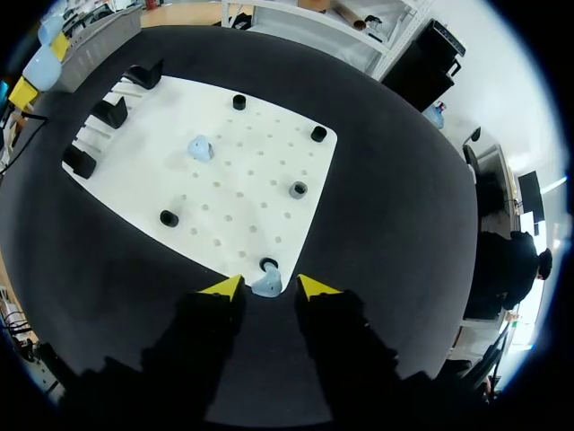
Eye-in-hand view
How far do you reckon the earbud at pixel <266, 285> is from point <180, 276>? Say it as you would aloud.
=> Seventy-three millimetres.
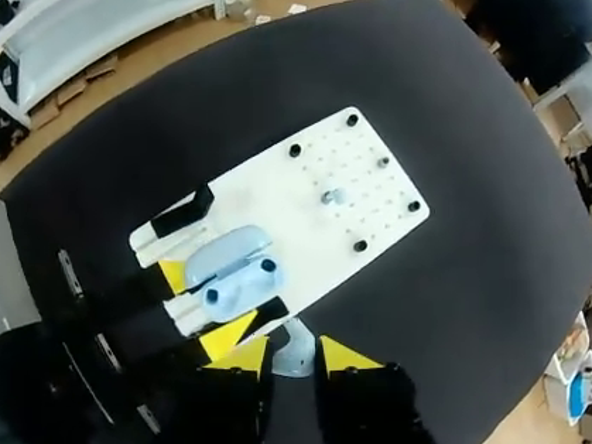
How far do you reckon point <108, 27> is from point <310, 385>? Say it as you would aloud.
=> One thousand six hundred eighteen millimetres.
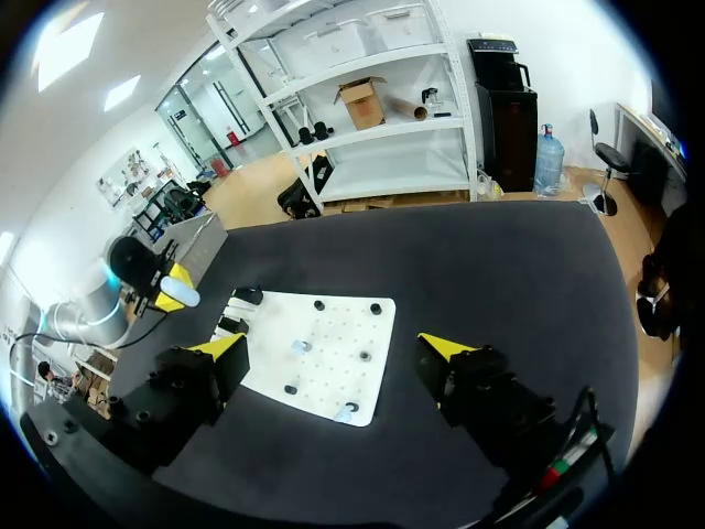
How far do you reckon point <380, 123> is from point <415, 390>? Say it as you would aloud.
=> One thousand three hundred twenty-three millimetres.
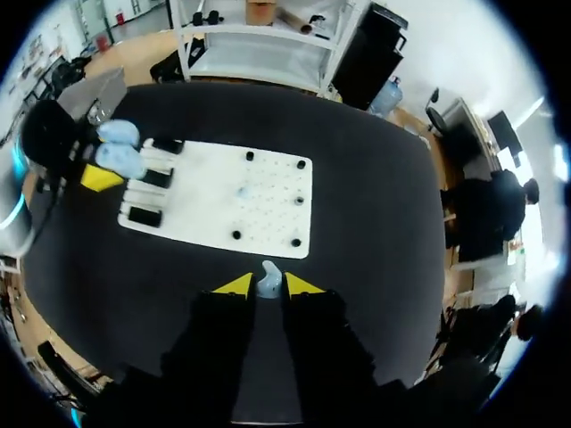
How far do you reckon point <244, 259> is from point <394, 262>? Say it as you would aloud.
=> Two hundred sixty millimetres.
